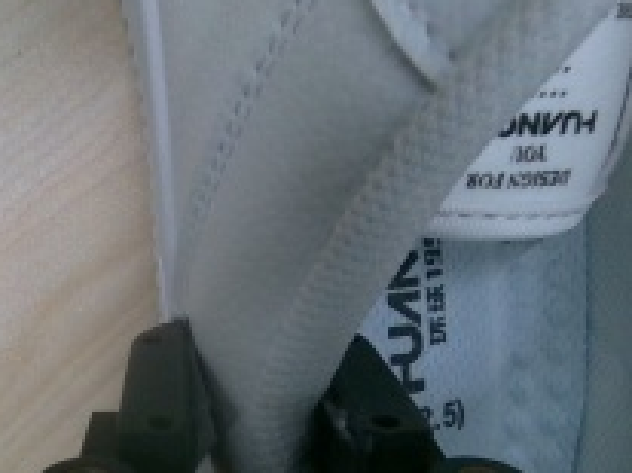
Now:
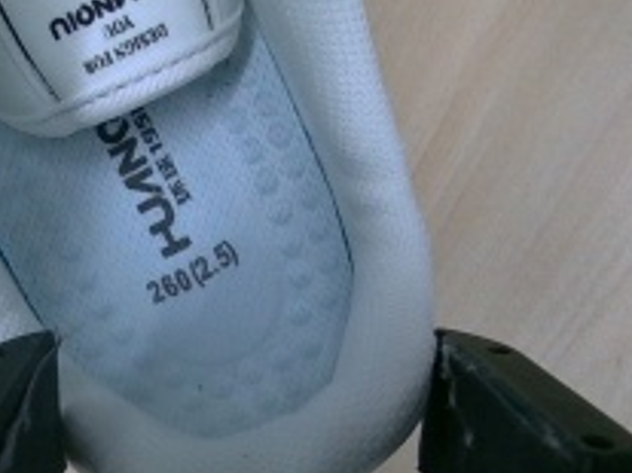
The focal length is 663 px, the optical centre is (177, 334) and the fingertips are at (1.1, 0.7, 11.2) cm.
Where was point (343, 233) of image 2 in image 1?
[579, 440]
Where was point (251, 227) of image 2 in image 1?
[491, 394]
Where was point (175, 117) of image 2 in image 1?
[467, 250]
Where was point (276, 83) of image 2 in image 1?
[579, 259]
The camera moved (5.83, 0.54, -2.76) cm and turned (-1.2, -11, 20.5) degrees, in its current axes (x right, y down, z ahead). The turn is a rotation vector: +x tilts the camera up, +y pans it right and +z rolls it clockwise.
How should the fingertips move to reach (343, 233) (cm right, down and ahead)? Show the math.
Match in image 1: (579, 440)
Lens distortion: small
Corrected for the turn = (579, 440) rotated by (1.2, 11, -20.5) degrees = (788, 246)
Parallax in x = 788 - 343 = 445 px
Pixels from centre = 788 - 177 = 611 px
Depth = (focal length * move right - pixels from centre * move ahead) / parallax = (663 * 5.83 - 611 * (-2.76)) / 445 = (3865.29 - (-1686.36)) / 445 = 5551.65 / 445 = 12.5 cm
Right of the camera = (x - centre x) * depth / focal length = (343 - 177) * 12.5 / 663 = 3.1 cm
Down from the camera = (y - centre y) * depth / focal length = (233 - 334) * 12.5 / 663 = -1.9 cm
Offset = (right, down, depth) - fingertips = (3.1, -1.9, 12.5) - (1.1, 0.7, 11.2) = (2.0, -2.6, 1.3) cm
Would closing now pinch that exact spot? no
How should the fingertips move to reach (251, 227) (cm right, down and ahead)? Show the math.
Match in image 1: (491, 394)
Lens distortion: small
Corrected for the turn = (491, 394) rotated by (1.2, 11, -20.5) degrees = (661, 235)
Parallax in x = 661 - 251 = 410 px
Pixels from centre = 661 - 177 = 484 px
Depth = (focal length * move right - pixels from centre * move ahead) / parallax = (663 * 5.83 - 484 * (-2.76)) / 410 = (3865.29 - (-1335.84)) / 410 = 5201.13 / 410 = 12.7 cm
Right of the camera = (x - centre x) * depth / focal length = (251 - 177) * 12.7 / 663 = 1.4 cm
Down from the camera = (y - centre y) * depth / focal length = (227 - 334) * 12.7 / 663 = -2.0 cm
Offset = (right, down, depth) - fingertips = (1.4, -2.0, 12.7) - (1.1, 0.7, 11.2) = (0.3, -2.7, 1.5) cm
Would closing now pinch that exact spot? no
